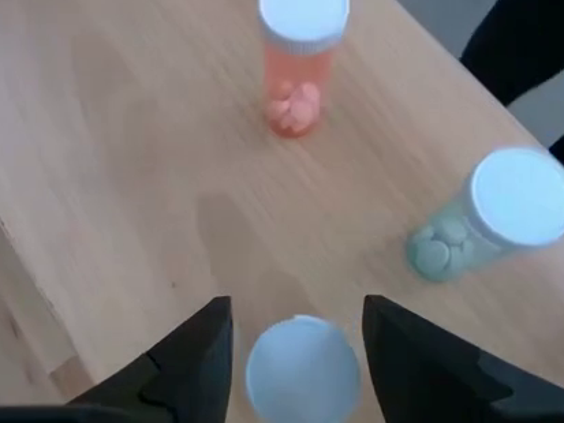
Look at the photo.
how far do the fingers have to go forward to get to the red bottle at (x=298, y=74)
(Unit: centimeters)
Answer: 5.3 centimeters
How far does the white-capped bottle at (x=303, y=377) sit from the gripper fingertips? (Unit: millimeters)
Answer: 17 millimeters
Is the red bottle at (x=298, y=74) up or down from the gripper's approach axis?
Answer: up
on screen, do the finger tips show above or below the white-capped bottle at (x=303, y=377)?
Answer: above
